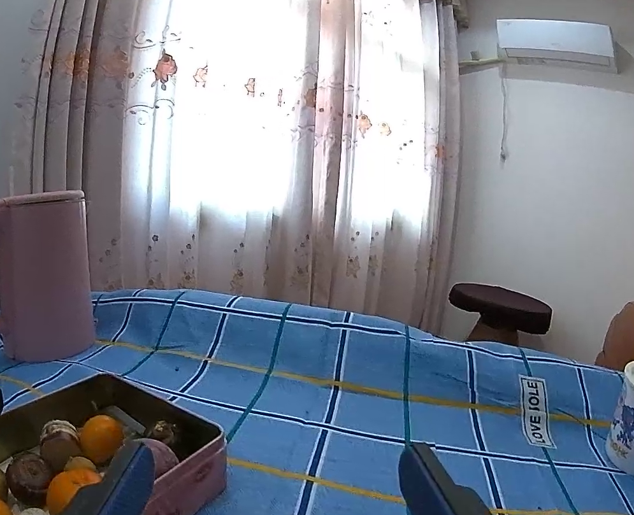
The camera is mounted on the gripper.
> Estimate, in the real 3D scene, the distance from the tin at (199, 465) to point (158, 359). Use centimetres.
~25.3 cm
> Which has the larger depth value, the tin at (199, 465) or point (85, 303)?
point (85, 303)
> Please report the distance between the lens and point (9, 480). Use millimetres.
~163 mm
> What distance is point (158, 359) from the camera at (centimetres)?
~43.4 cm
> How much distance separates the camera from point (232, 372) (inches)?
~16.4 in
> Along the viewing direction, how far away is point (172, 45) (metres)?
~1.047 m
